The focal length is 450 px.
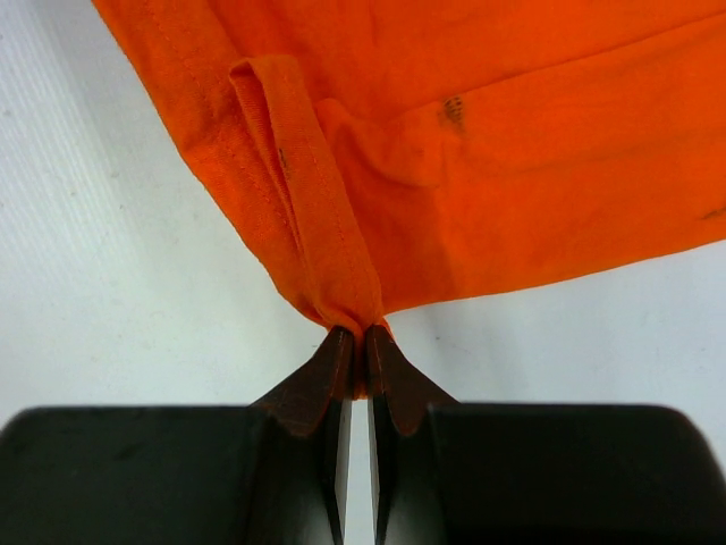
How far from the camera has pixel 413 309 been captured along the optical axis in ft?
0.797

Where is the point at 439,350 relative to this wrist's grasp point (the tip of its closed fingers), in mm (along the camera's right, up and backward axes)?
(45, -23, -100)

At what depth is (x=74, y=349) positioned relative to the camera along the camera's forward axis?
0.857 ft

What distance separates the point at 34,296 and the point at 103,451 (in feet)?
0.911

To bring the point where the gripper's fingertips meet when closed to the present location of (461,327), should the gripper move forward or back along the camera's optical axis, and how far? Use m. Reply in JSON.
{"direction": "forward", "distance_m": 0.095}

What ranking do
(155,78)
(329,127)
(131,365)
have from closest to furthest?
(155,78) < (329,127) < (131,365)

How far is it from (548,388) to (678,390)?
0.238ft

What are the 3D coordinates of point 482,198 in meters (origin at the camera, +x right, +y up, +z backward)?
(0.061, 0.036, -0.221)

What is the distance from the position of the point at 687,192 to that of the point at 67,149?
1.023ft

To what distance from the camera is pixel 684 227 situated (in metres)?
0.221

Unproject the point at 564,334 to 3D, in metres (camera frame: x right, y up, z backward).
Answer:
(0.112, -0.035, -0.242)

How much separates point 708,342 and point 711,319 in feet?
0.044

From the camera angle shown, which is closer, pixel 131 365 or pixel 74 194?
pixel 74 194

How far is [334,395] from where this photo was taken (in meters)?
0.089

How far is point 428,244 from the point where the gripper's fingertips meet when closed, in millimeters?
90

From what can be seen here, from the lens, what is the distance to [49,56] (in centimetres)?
21.4

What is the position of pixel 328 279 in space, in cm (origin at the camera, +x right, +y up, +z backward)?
(-1.0, -0.3, -14.3)

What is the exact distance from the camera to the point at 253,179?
0.180 m

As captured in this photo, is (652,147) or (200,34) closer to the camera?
(200,34)

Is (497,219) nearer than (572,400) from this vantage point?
Yes

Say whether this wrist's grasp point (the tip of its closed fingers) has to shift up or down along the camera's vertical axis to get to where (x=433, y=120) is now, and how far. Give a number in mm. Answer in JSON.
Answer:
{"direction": "up", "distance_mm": 91}

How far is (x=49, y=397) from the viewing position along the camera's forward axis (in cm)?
27.2

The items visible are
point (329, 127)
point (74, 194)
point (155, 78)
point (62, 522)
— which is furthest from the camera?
point (74, 194)

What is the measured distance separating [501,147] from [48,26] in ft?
0.733

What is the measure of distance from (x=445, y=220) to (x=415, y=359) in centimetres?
8.1

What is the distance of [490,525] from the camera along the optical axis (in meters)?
0.031

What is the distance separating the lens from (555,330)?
0.242 meters
